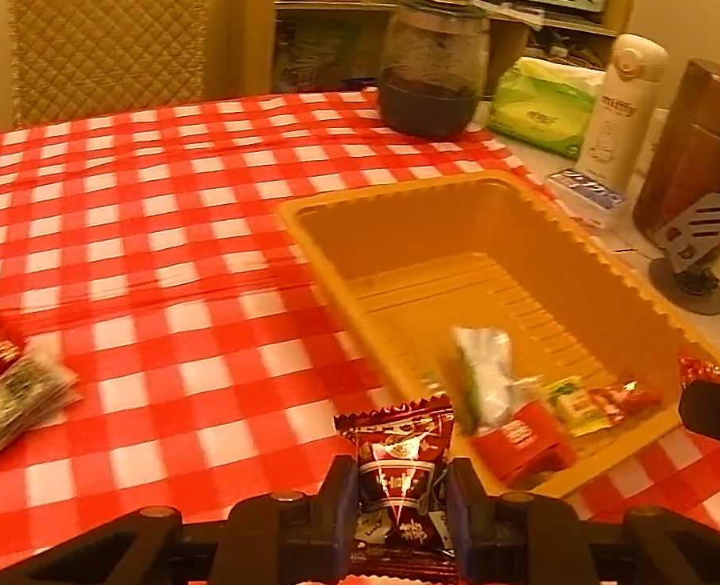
**the depth at the silver packet at pixel x=9, y=408? A rough figure will do. Tell me briefly.**
About 12 inches.

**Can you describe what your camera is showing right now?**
My gripper is holding a small dark red wrapped packet over a table with a red and white checked cloth, beside an orange-yellow tray containing a few small packets, with a jar, a bottle and other household items behind it.

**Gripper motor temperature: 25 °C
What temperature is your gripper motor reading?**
My gripper motor is reading 25 °C.

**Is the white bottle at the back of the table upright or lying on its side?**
The white bottle is standing upright.

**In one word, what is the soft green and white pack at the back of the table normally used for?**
Wiping

